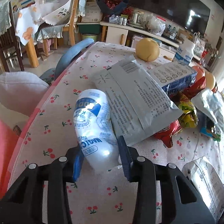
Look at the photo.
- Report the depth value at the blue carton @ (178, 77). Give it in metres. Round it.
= 0.16
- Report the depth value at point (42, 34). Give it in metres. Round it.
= 0.78
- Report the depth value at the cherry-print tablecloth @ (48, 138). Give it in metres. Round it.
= 0.12
